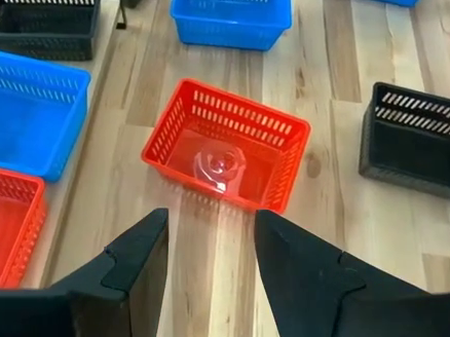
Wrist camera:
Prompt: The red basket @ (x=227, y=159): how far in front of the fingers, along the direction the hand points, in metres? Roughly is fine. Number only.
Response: 0.28

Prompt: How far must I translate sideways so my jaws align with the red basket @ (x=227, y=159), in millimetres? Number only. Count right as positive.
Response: 37

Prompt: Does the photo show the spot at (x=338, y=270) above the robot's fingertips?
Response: no

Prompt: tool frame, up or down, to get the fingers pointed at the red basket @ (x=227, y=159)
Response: down

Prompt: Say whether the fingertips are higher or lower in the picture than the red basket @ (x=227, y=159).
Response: lower

